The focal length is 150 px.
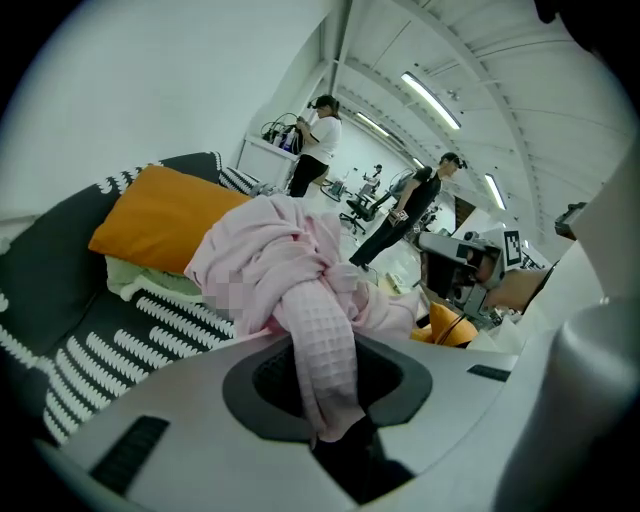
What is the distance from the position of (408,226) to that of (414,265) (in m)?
2.140

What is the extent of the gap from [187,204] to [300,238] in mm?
426

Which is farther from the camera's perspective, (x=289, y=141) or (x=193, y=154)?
(x=289, y=141)

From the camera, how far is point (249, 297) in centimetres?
10.2

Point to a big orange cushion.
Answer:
(165, 215)

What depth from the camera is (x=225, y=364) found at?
57mm

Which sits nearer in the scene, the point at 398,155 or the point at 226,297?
the point at 226,297

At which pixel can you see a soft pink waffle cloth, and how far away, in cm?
(289, 265), 10.2 cm

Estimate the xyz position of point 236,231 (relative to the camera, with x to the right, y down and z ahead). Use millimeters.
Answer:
(-67, -19, 111)

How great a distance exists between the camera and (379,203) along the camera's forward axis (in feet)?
7.489

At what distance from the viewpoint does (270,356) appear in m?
0.067

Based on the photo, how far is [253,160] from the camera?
3.651 ft

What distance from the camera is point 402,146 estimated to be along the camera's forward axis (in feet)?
11.691

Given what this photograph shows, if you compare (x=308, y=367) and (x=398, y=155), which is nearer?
(x=308, y=367)

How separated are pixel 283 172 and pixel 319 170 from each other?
0.482m

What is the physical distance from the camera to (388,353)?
0.068 meters

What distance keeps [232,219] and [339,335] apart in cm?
11.8

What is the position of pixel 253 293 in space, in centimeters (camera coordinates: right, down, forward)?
(-4.9, 2.7, 10.2)

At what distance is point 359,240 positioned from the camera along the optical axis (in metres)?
2.614
